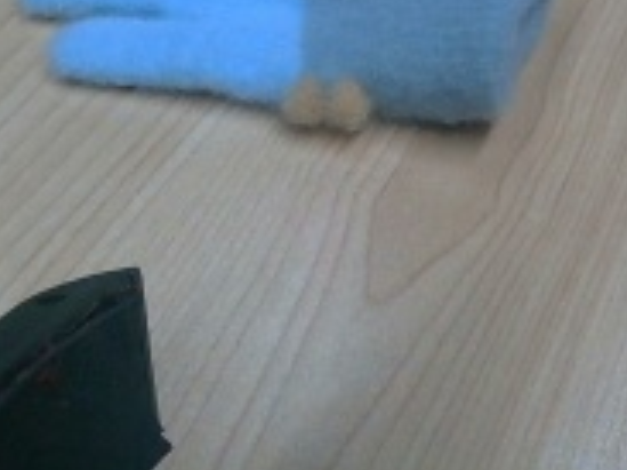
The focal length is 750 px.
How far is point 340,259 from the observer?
0.142 m

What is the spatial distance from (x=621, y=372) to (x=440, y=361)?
3.1 cm

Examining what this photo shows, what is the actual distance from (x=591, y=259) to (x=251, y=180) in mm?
70

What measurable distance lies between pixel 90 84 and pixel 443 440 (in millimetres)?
117

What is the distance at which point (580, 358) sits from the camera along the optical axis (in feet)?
0.402

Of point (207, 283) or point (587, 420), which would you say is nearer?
point (587, 420)

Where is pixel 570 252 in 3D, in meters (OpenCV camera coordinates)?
(0.049, 0.003, 0.137)

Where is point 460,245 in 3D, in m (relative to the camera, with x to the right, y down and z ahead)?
(0.028, 0.002, 0.141)

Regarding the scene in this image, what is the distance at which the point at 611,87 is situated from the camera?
0.167 meters

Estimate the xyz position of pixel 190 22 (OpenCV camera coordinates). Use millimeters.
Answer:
(-27, -48, 179)

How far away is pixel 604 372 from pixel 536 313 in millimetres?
16

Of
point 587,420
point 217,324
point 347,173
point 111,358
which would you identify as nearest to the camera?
point 111,358

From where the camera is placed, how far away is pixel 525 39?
165 mm

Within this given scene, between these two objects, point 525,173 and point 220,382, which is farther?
point 525,173

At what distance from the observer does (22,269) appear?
0.484 ft

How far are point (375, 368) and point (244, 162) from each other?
5.7 centimetres

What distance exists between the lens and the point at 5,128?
0.569 ft

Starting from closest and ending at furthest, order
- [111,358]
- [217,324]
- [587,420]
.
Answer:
[111,358]
[587,420]
[217,324]

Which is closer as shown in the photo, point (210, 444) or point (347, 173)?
point (210, 444)

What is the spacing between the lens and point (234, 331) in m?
0.134

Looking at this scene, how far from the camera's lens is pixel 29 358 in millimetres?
70

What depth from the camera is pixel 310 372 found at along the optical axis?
4.99 inches

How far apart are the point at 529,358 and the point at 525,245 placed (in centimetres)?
2.5
